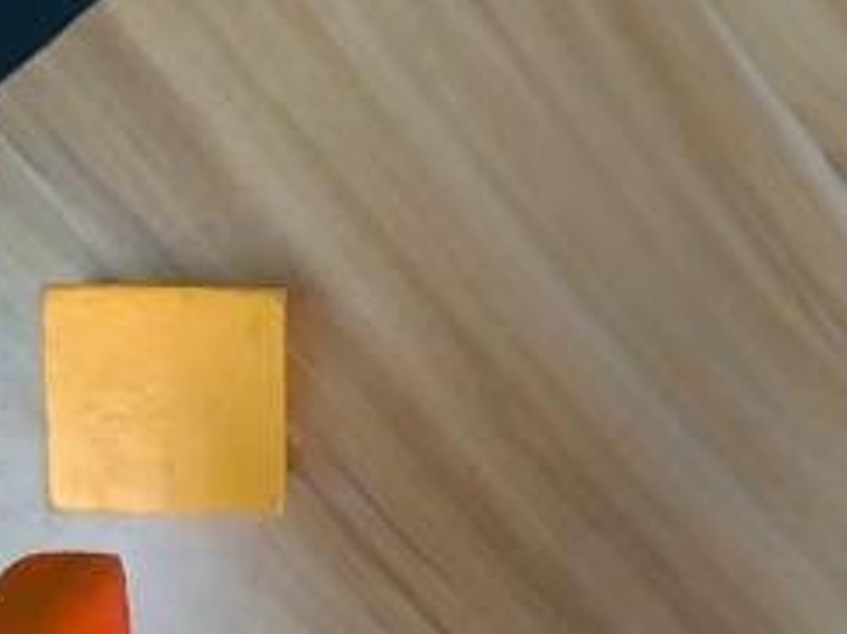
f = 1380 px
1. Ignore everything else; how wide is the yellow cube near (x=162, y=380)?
About 4.2 centimetres
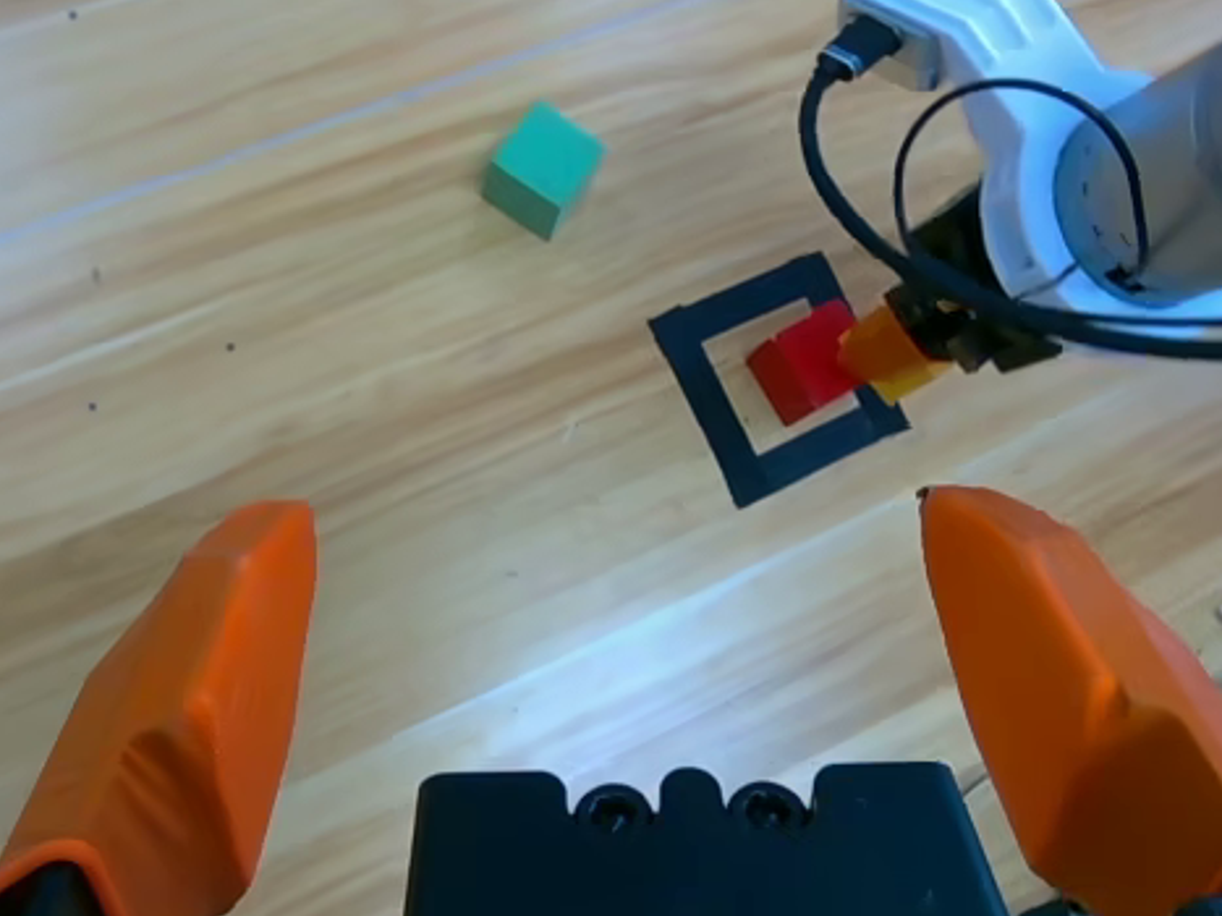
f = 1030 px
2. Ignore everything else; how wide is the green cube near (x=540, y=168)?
About 4.3 centimetres
